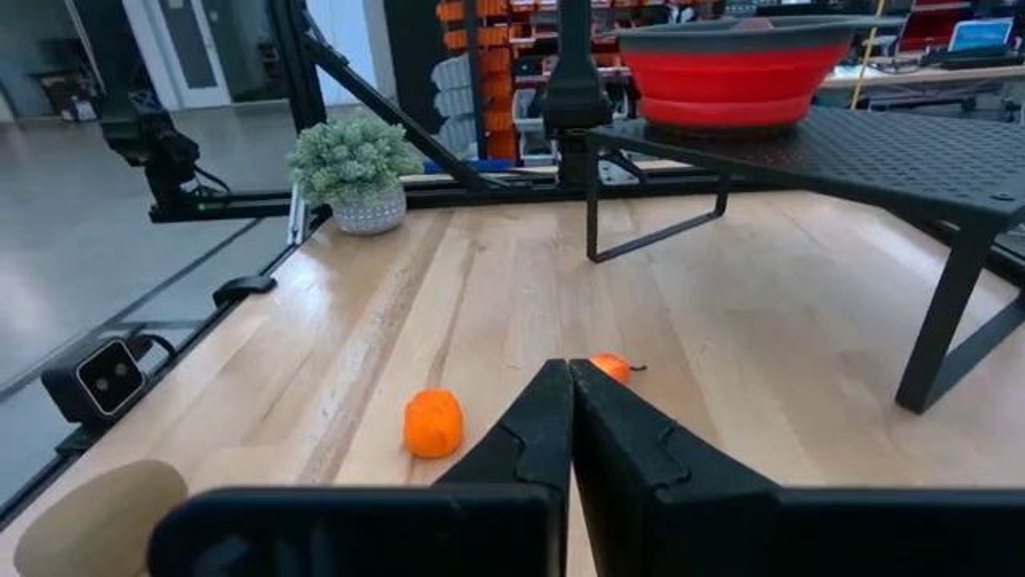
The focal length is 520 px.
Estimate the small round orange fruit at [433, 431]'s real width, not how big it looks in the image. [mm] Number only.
35
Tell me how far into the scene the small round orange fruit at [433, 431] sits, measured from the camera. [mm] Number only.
310
